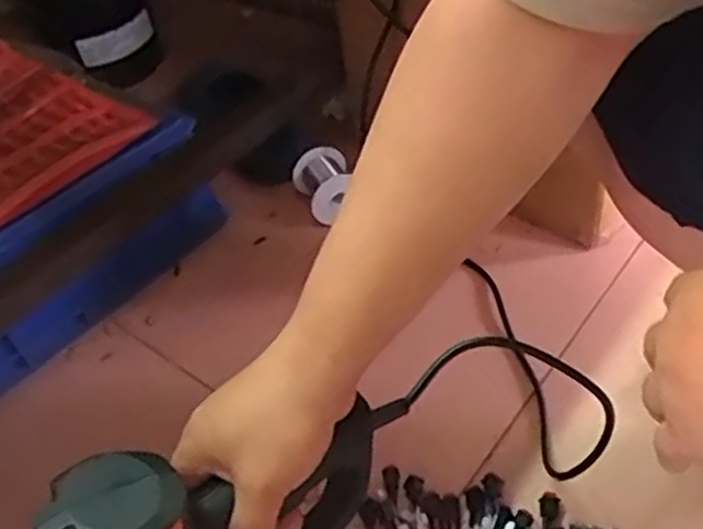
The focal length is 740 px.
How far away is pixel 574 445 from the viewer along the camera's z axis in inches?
24.59

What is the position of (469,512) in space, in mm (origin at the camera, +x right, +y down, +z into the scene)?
(93, 195, 588)

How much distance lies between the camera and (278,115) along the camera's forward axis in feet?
2.732

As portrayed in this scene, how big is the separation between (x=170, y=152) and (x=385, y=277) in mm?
475

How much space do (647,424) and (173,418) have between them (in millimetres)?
444

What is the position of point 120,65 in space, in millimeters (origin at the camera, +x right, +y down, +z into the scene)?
(-337, -293, 1095)

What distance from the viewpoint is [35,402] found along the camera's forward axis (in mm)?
735

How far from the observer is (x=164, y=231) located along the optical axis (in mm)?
793

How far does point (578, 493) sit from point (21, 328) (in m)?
0.518

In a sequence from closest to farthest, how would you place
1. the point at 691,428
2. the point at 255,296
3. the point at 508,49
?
1. the point at 691,428
2. the point at 508,49
3. the point at 255,296

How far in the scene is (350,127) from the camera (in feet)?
3.395

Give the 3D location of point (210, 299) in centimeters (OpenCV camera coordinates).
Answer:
(-15.3, 3.8, 82.1)

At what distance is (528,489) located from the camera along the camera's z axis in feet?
1.985

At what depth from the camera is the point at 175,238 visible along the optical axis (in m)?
0.811

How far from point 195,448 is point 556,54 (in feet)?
0.903

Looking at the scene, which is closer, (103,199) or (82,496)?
(82,496)

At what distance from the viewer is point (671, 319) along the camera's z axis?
30.9 centimetres

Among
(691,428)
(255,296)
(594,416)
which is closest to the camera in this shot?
(691,428)

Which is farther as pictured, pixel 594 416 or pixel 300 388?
pixel 594 416

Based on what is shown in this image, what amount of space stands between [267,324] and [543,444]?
0.335 metres

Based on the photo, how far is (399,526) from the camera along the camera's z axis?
0.597 meters

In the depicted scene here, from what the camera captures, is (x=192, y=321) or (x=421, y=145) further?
(x=192, y=321)

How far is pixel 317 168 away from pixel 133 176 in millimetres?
212
